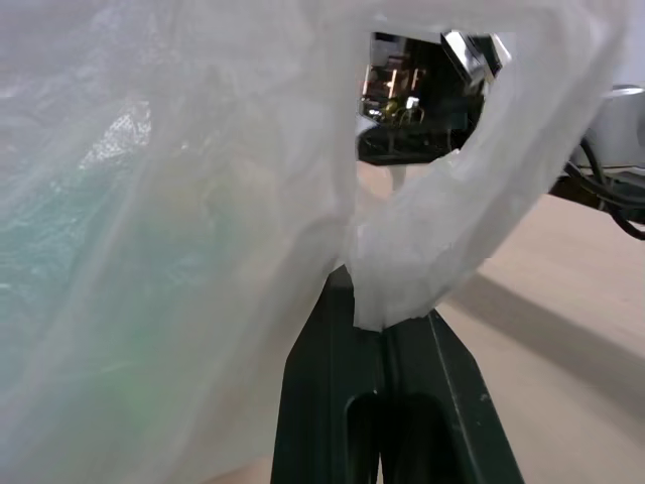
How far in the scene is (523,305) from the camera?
319 millimetres

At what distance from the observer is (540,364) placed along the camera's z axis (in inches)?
10.05

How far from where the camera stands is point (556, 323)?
29.9cm

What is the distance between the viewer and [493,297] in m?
0.327

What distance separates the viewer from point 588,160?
0.260 metres

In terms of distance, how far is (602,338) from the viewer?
11.28 inches

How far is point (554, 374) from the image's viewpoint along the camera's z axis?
0.247m

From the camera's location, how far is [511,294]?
0.333 metres

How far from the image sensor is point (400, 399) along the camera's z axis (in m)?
0.059
